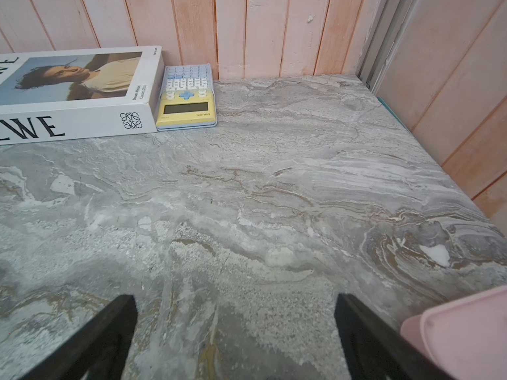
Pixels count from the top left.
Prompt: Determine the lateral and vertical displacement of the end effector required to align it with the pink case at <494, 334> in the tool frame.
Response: 0.145 m right, 0.041 m down

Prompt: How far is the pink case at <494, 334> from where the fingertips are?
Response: approximately 0.152 m

